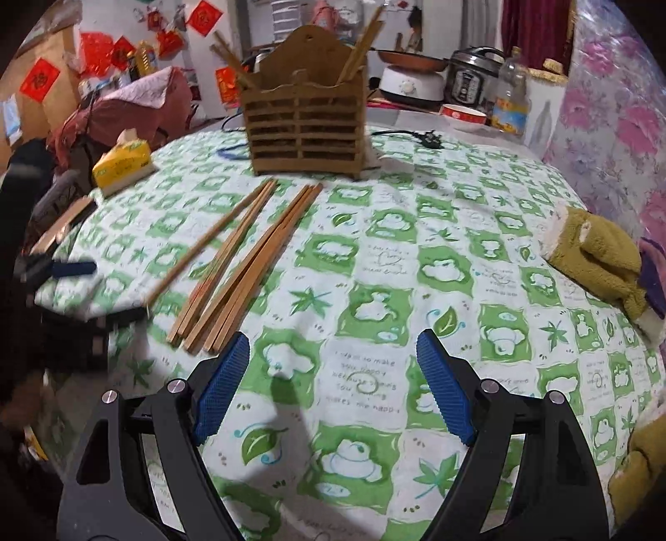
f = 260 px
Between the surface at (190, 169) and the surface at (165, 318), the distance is 292 mm.
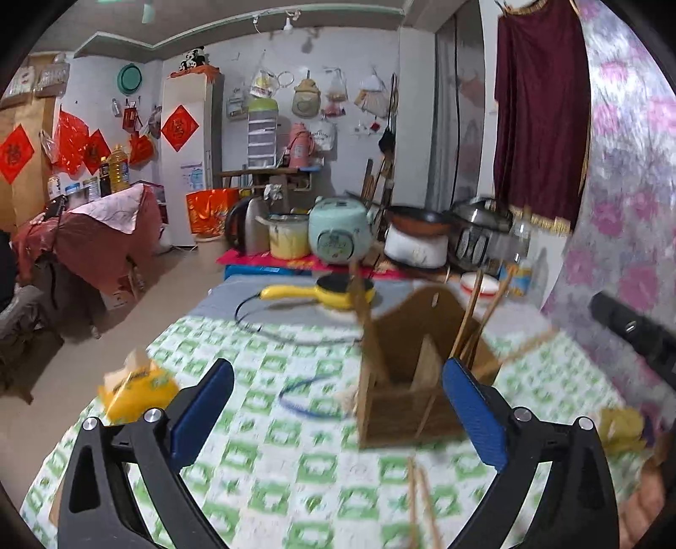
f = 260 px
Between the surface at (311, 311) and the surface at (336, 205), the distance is 416 mm.
